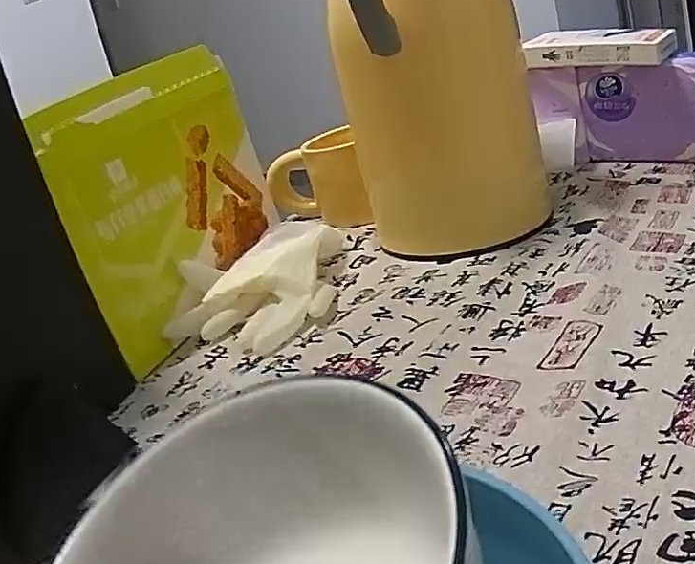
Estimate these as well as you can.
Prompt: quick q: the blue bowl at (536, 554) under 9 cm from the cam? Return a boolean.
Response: false

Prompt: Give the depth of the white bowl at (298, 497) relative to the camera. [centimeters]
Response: approximately 17.2 cm

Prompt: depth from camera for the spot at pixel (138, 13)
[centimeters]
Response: approximately 392.1 cm

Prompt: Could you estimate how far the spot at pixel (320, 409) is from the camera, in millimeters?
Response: approximately 162 mm

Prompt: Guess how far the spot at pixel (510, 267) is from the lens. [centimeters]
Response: approximately 48.8 cm

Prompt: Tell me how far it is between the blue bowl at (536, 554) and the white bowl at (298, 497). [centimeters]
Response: approximately 6.3 cm

